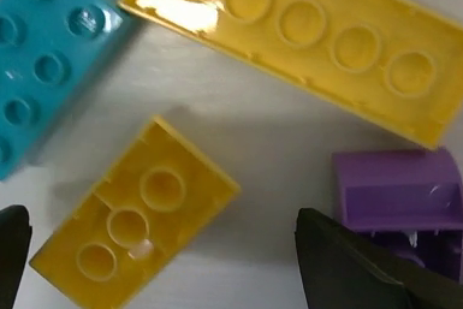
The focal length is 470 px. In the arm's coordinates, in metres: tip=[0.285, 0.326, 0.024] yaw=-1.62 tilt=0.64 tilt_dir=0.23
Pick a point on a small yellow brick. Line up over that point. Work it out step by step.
Small yellow brick: at (136, 217)
Going straight down, the gripper lands at: (160, 219)
Error right in the image ≈ -0.004 m
Error up in the image ≈ 0.006 m
Image right, in the arm's axes = (cos(yaw), sin(yaw)) = (cos(-1.62), sin(-1.62)) = (-0.049, -0.999)
Image up, in the arm's axes = (-sin(yaw), cos(yaw)) = (0.999, -0.049)
Move = error right · image right + error up · image up = -0.004 · (-0.049, -0.999) + 0.006 · (0.999, -0.049) = (0.006, 0.004) m
New position = tip + move = (0.285, 0.326) + (0.006, 0.004) = (0.291, 0.330) m
Length of the move = √(0.006² + 0.004²) = 0.007 m
Already lined up (within 0.02 m)? 0.007 < 0.02, so yes
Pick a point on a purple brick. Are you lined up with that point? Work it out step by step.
Purple brick: at (403, 204)
Going straight down, the gripper lands at: (160, 219)
Error right in the image ≈ 0.068 m
Error up in the image ≈ 0.013 m
Image right, in the arm's axes = (cos(yaw), sin(yaw)) = (cos(-1.62), sin(-1.62)) = (-0.049, -0.999)
Image up, in the arm's axes = (-sin(yaw), cos(yaw)) = (0.999, -0.049)
Move = error right · image right + error up · image up = 0.068 · (-0.049, -0.999) + 0.013 · (0.999, -0.049) = (0.010, -0.069) m
New position = tip + move = (0.285, 0.326) + (0.010, -0.069) = (0.295, 0.257) m
Length of the move = √(0.010² + (-0.069)²) = 0.070 m
Lined up (within 0.02 m)? 0.070 ≥ 0.02, so no
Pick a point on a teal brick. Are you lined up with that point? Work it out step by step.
Teal brick: at (24, 53)
Going straight down, the gripper lands at: (160, 219)
Error right in the image ≈ -0.036 m
Error up in the image ≈ 0.051 m
Image right, in the arm's axes = (cos(yaw), sin(yaw)) = (cos(-1.62), sin(-1.62)) = (-0.049, -0.999)
Image up, in the arm's axes = (-sin(yaw), cos(yaw)) = (0.999, -0.049)
Move = error right · image right + error up · image up = -0.036 · (-0.049, -0.999) + 0.051 · (0.999, -0.049) = (0.053, 0.033) m
New position = tip + move = (0.285, 0.326) + (0.053, 0.033) = (0.338, 0.359) m
Length of the move = √(0.053² + 0.033²) = 0.062 m
Lined up (within 0.02 m)? 0.062 ≥ 0.02, so no
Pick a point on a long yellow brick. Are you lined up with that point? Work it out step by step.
Long yellow brick: at (306, 18)
Going straight down, the gripper lands at: (160, 219)
Error right in the image ≈ 0.041 m
Error up in the image ≈ 0.061 m
Image right, in the arm's axes = (cos(yaw), sin(yaw)) = (cos(-1.62), sin(-1.62)) = (-0.049, -0.999)
Image up, in the arm's axes = (-sin(yaw), cos(yaw)) = (0.999, -0.049)
Move = error right · image right + error up · image up = 0.041 · (-0.049, -0.999) + 0.061 · (0.999, -0.049) = (0.059, -0.044) m
New position = tip + move = (0.285, 0.326) + (0.059, -0.044) = (0.344, 0.282) m
Length of the move = √(0.059² + (-0.044)²) = 0.074 m
Lined up (within 0.02 m)? 0.074 ≥ 0.02, so no
